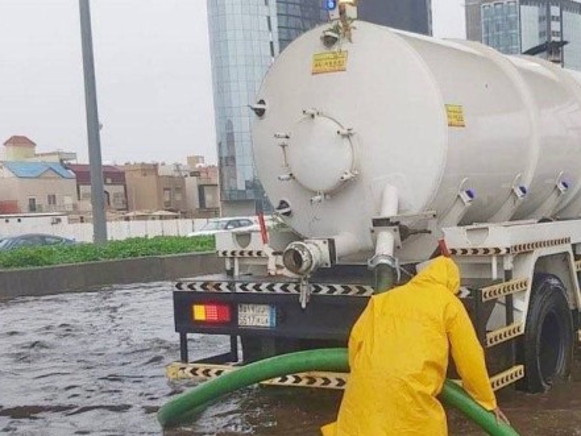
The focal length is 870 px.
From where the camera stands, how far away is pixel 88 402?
7339 millimetres

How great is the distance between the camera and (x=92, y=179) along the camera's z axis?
18116 mm

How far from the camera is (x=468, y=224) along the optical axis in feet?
22.3

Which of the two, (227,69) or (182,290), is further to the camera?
(227,69)

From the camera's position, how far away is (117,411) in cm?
698

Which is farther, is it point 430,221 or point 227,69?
point 227,69

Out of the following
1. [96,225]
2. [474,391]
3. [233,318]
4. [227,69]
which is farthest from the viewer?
[227,69]

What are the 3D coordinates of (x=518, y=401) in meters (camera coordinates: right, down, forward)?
(1.69, 1.36, 6.43)

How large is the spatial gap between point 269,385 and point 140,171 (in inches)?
2774

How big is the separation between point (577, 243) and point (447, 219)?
1.53m

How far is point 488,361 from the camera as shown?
19.5 ft

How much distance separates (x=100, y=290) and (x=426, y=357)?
42.2 ft

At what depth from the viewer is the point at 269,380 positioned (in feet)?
19.0

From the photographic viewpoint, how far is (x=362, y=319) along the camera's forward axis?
4588 millimetres

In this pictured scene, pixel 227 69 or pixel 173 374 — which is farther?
pixel 227 69

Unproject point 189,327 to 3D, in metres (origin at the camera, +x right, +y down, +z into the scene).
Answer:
(-0.76, 0.82, 6.54)

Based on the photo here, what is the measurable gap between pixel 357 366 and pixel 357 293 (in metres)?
1.32

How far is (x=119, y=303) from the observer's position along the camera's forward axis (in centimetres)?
1419

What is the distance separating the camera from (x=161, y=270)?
1855 centimetres

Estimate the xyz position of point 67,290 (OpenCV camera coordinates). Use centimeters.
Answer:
(-423, 138, 1675)

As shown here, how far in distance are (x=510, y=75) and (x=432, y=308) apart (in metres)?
3.54

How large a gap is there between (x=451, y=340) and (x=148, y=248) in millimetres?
15209

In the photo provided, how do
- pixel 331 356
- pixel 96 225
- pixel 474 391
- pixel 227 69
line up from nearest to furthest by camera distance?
pixel 474 391, pixel 331 356, pixel 96 225, pixel 227 69
